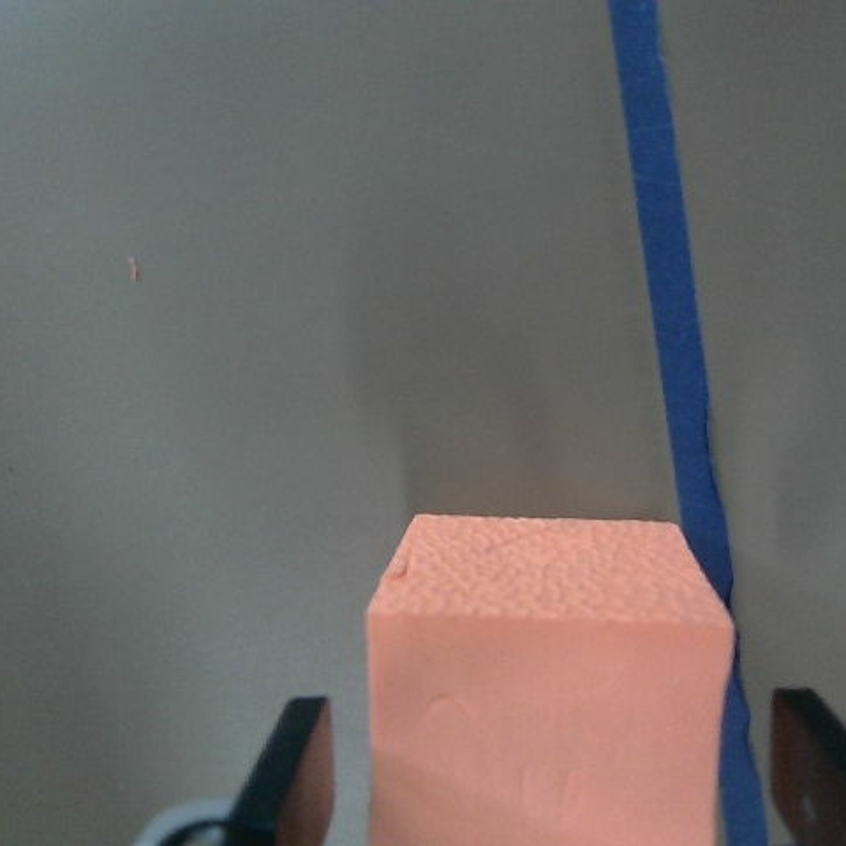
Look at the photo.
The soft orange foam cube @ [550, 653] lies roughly 41 millimeters from the fingertips.
